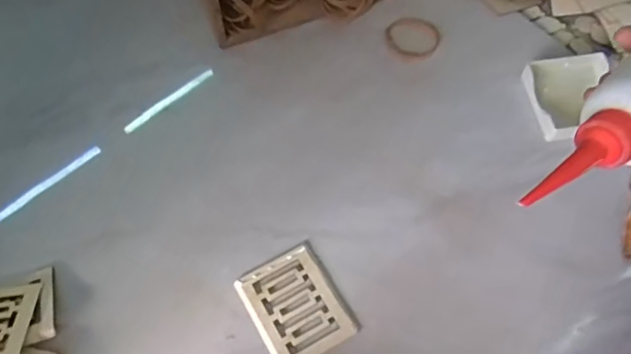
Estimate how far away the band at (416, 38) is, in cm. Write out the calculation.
Opposite edges: (385, 38), (441, 38)
True size: about 5.6 cm
Apparent size = 441 - 385 = 56 px
Focal length: about 540 px
Distance = focal length * true size / apparent size = 540 * 5.6 / 56 = 54.0 cm
